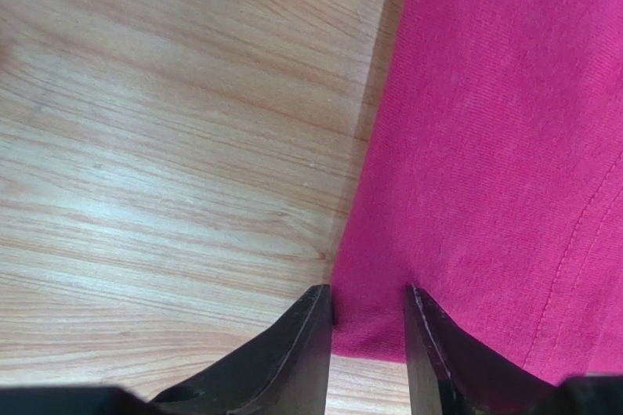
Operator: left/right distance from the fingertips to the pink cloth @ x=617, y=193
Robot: Estimate: 76 millimetres right.
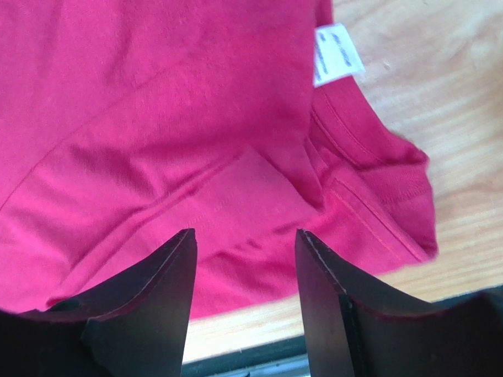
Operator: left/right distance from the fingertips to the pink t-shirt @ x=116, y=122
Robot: Estimate: 69 millimetres left.
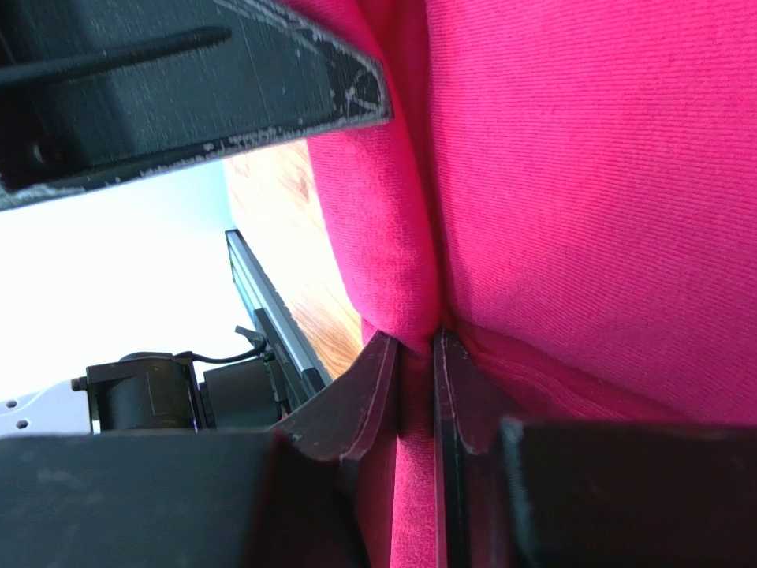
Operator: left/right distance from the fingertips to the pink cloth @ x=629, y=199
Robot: Estimate: 35 millimetres right.
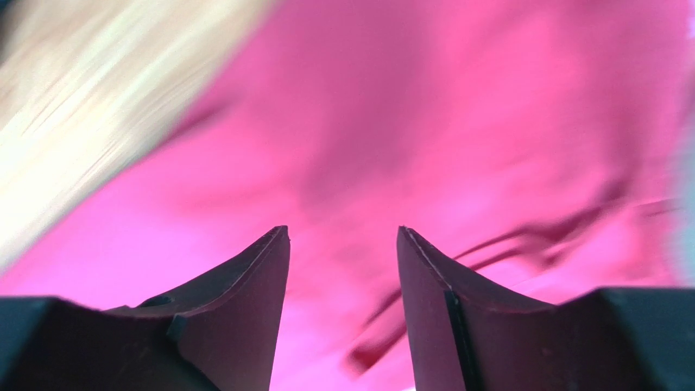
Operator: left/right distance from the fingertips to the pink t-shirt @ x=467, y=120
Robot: Estimate: 57 millimetres right.
